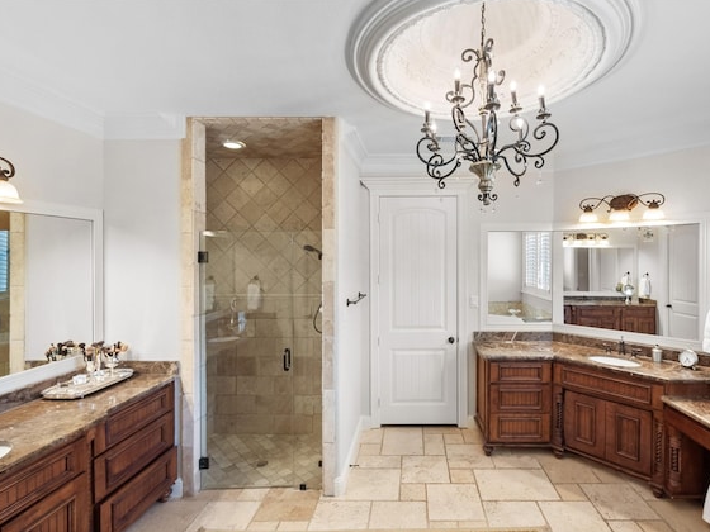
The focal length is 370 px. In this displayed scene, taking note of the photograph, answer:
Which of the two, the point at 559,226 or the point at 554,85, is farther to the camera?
the point at 559,226

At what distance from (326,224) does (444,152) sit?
1.40 m

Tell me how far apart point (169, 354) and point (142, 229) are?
0.88 metres

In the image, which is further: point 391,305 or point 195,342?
point 391,305

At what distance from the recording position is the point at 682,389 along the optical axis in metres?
2.45

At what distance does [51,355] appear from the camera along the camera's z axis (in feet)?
7.27

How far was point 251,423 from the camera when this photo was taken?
295 centimetres

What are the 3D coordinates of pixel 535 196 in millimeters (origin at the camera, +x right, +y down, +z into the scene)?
(1696, -649, 3475)

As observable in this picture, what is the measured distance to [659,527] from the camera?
2.22 m

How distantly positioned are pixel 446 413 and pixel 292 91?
3.11m

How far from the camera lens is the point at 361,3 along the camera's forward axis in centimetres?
142

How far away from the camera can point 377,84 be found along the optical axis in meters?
2.00

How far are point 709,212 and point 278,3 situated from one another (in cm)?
321

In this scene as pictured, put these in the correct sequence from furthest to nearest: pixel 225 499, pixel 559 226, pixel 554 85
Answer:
pixel 559 226 → pixel 225 499 → pixel 554 85

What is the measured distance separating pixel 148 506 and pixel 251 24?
2.68 m

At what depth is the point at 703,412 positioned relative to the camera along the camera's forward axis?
2.20 meters

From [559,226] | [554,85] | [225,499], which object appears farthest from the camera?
[559,226]

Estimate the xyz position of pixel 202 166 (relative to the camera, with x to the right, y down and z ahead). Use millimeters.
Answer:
(-1095, -713, 2607)

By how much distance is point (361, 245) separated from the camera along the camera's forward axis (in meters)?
3.52

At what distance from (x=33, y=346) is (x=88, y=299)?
1.33ft

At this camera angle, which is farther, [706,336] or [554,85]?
[706,336]

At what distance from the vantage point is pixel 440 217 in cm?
356

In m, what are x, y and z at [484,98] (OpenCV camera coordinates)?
(0.61, -0.79, 1.73)
